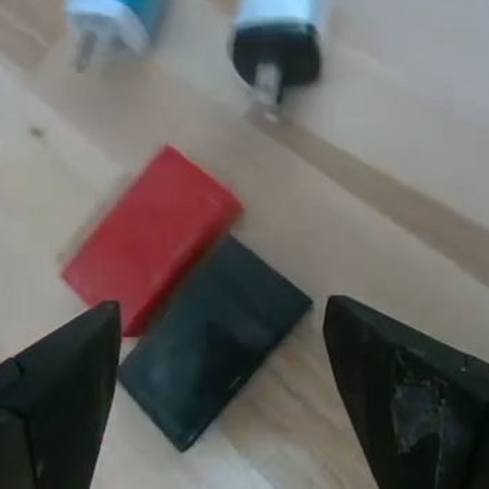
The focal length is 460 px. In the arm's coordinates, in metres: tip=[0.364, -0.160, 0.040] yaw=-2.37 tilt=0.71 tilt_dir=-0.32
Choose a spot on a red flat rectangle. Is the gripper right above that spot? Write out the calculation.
Red flat rectangle: at (153, 236)
Going straight down, the gripper lands at: (262, 330)
Error right in the picture: about -0.036 m
Error up in the picture: about 0.033 m
Picture right, in the arm's axes = (cos(yaw), sin(yaw)) = (cos(-2.37), sin(-2.37)) = (-0.717, -0.697)
Picture up, in the arm's axes = (-sin(yaw), cos(yaw)) = (0.697, -0.717)
Move = error right * picture right + error up * picture up = -0.036 * (-0.717, -0.697) + 0.033 * (0.697, -0.717) = (0.049, 0.001) m
Goal = tip + move = (0.364, -0.160) + (0.049, 0.001) = (0.413, -0.159) m
Length of the move = sqrt(0.049^2 + 0.001^2) = 0.049 m
Lined up (within 0.02 m)? 0.049 >= 0.02, so no
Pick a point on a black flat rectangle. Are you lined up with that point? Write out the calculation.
Black flat rectangle: at (215, 339)
Going straight down, the gripper lands at: (262, 330)
Error right in the picture: about -0.015 m
Error up in the picture: about -0.002 m
Picture right, in the arm's axes = (cos(yaw), sin(yaw)) = (cos(-2.37), sin(-2.37)) = (-0.717, -0.697)
Picture up, in the arm's axes = (-sin(yaw), cos(yaw)) = (0.697, -0.717)
Move = error right * picture right + error up * picture up = -0.015 * (-0.717, -0.697) + (-0.002) * (0.697, -0.717) = (0.009, 0.012) m
Goal = tip + move = (0.364, -0.160) + (0.009, 0.012) = (0.373, -0.148) m
Length of the move = sqrt(0.009^2 + 0.012^2) = 0.015 m
Lined up (within 0.02 m)? 0.015 < 0.02, so yes
